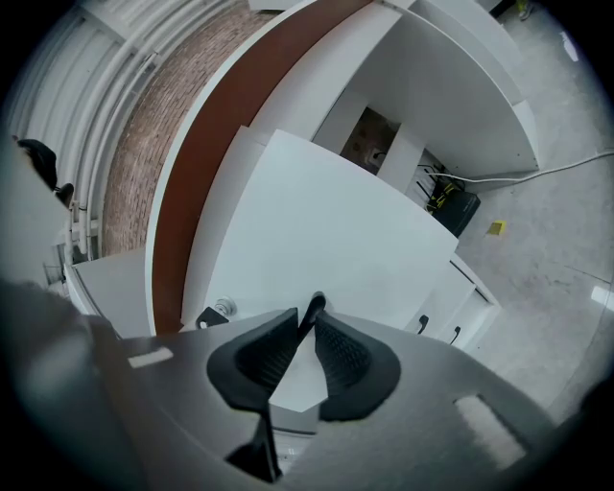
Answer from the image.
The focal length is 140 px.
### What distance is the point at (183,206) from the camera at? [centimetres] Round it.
~13 centimetres

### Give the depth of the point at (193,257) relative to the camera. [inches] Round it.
~7 inches

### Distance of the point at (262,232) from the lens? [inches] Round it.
~4 inches

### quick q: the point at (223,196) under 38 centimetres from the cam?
yes

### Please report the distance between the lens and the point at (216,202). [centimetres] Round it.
~16 centimetres

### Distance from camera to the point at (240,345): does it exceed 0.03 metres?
yes

